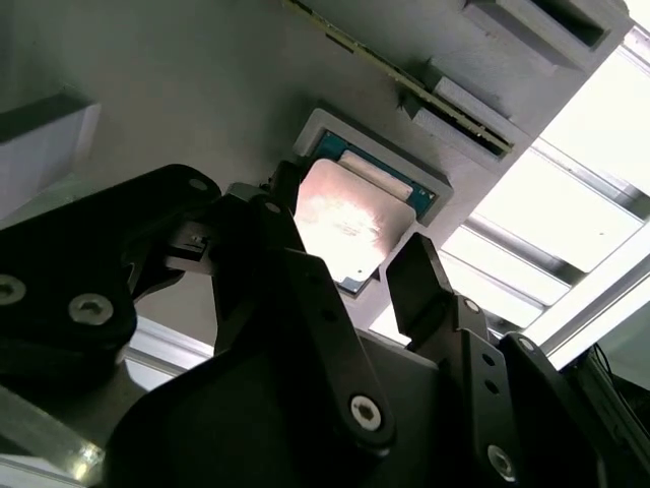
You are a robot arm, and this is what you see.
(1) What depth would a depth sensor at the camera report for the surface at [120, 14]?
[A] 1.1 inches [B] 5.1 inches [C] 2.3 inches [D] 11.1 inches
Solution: B
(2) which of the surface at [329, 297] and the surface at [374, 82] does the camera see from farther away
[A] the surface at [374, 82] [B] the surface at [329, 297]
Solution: A
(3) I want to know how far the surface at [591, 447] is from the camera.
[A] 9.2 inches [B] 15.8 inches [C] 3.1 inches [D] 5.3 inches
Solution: C
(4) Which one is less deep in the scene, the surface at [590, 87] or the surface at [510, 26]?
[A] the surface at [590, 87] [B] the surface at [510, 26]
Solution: B
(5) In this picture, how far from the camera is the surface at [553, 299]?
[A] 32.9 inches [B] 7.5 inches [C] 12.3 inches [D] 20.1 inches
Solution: B
